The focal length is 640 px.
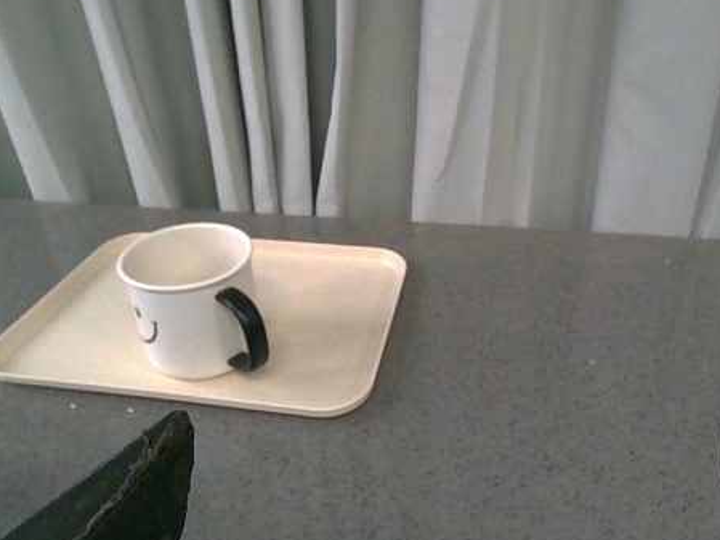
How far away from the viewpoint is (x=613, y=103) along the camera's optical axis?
1.915ft

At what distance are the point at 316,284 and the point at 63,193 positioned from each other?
0.378 metres

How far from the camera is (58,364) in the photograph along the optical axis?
1.676 ft

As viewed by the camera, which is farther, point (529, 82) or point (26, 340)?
point (529, 82)

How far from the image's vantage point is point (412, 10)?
0.604 meters

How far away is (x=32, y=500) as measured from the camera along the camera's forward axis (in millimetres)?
397

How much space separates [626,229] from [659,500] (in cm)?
34.9

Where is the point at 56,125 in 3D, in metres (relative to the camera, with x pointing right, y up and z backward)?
(-0.340, 0.163, -0.748)

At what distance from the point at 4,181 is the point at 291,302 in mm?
479

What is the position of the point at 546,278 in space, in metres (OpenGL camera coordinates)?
(0.174, -0.008, -0.587)

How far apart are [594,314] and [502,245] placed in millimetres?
140

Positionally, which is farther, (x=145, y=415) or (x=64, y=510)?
(x=145, y=415)

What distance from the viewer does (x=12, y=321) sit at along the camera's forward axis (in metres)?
0.568

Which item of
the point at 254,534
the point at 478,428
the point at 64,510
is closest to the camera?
the point at 64,510

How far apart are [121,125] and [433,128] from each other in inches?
13.43

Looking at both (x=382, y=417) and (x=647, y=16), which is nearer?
(x=382, y=417)

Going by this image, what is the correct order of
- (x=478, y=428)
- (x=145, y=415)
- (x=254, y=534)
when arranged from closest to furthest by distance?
1. (x=254, y=534)
2. (x=478, y=428)
3. (x=145, y=415)

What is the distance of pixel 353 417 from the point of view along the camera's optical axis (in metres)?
0.440

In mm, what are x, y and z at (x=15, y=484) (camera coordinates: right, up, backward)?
(-215, -135, -409)

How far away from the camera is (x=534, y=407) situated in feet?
1.438

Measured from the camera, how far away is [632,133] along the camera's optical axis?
589 mm

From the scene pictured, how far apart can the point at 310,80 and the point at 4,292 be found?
352 mm

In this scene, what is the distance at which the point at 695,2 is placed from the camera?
19.92 inches
